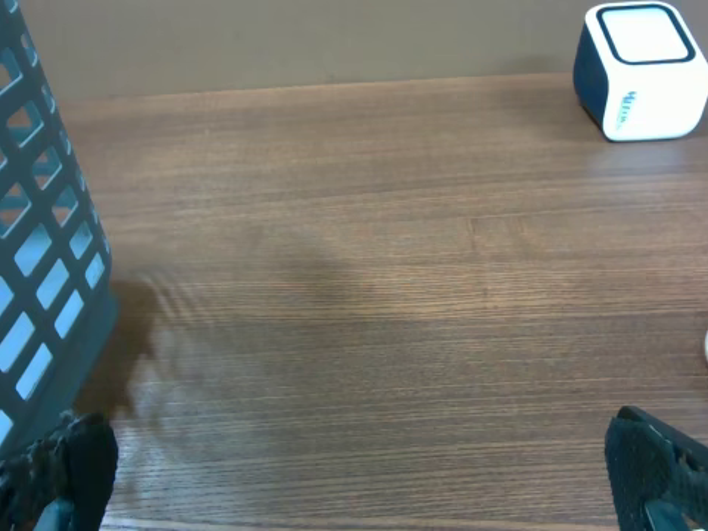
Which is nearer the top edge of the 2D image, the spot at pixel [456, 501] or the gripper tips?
the gripper tips
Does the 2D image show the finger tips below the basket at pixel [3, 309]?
yes
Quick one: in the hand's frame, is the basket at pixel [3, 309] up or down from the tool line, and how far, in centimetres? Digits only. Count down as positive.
3.4
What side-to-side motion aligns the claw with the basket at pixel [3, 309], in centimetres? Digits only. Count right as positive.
-15.5
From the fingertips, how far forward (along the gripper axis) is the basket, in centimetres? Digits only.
10.5
